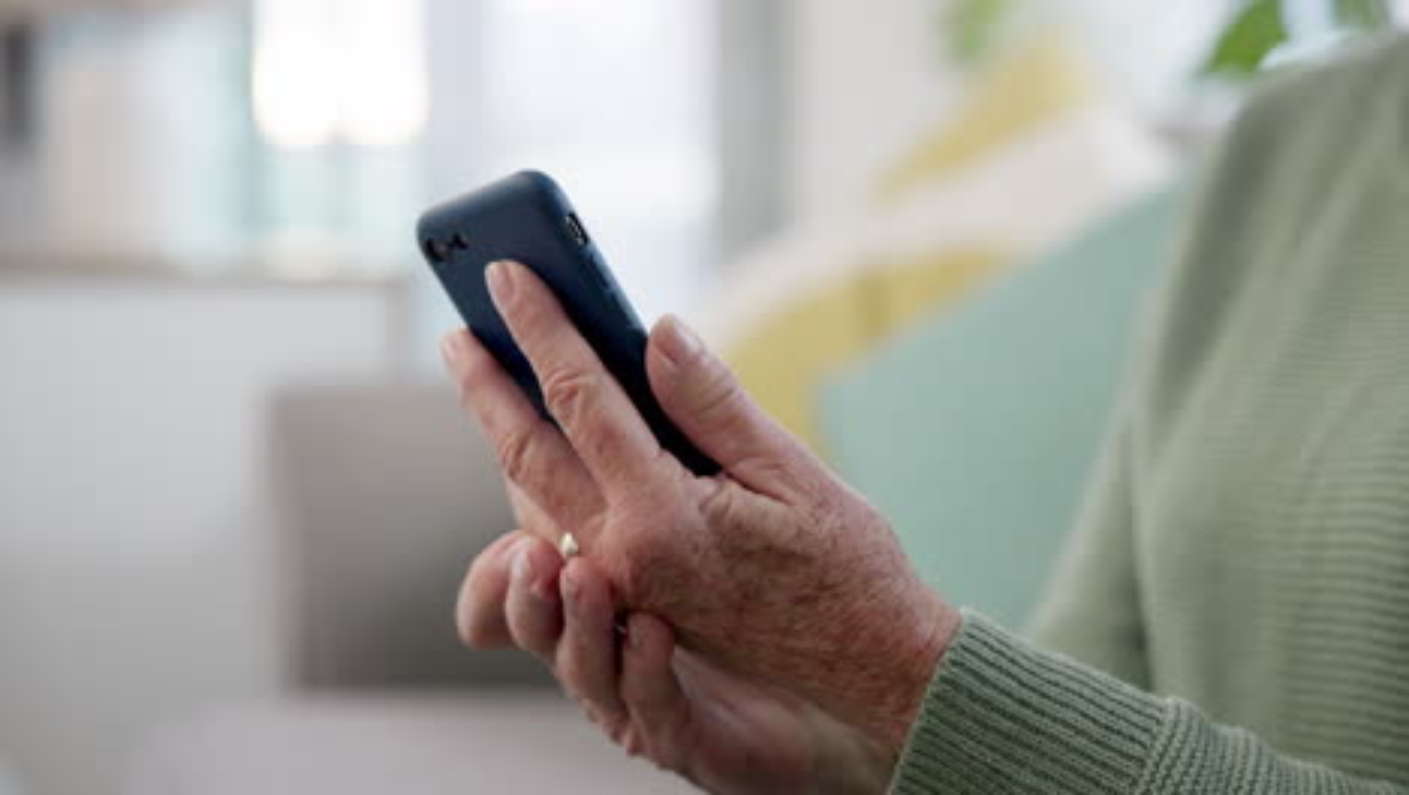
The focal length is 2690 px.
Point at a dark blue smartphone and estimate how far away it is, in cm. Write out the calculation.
Position in the image: (564, 269)
Edge pixels: (459, 200), (718, 471)
Apparent size = √((718 − 459)² + (471 − 200)²) = 375 px
Actual size ≈ 12.5 cm
Depth = focal length × actual size ÷ apparent size = 2690 × 12.5 ÷ 375 = 89.7 cm
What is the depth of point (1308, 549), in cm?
106.3
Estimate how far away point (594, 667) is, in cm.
97.4
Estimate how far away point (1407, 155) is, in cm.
116.3
